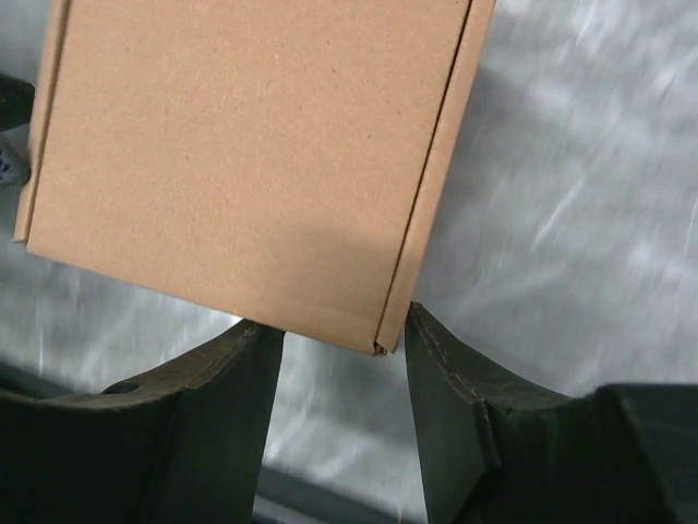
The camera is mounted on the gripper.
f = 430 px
[request] How much does the wrist need to advance for the fingertips to be even with the cardboard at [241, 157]? Answer in meters.
[reply] 0.007 m
[request] is the cardboard more right than the gripper fingers
(A) No
(B) Yes
[reply] A
